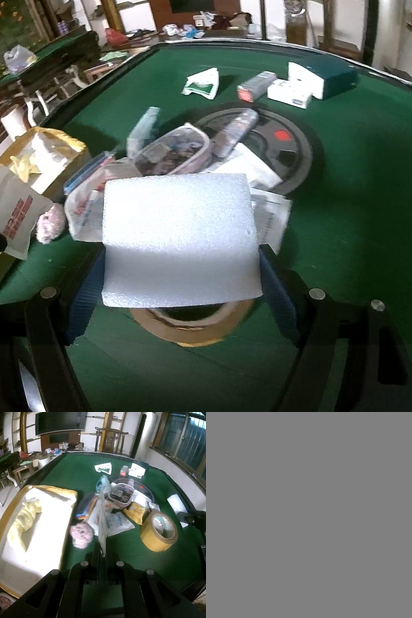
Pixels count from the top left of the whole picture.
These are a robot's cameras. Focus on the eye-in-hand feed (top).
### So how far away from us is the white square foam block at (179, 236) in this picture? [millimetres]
112 mm

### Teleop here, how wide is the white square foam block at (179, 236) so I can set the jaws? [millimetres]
77 mm

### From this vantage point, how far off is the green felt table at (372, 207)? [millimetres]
216 mm

